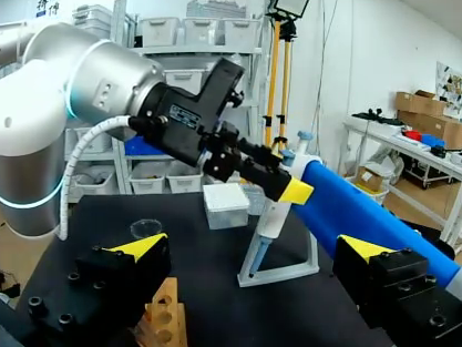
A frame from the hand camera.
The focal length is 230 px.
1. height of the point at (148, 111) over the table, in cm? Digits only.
33.0
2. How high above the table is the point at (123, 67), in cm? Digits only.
37.6
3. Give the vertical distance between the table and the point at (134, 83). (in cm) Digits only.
35.8
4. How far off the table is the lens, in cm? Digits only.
36.1
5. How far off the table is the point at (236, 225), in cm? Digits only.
0.0
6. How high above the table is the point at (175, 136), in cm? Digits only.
30.7
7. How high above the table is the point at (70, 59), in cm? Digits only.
39.3
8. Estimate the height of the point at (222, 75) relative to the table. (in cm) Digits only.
36.3
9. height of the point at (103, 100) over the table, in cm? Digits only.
34.6
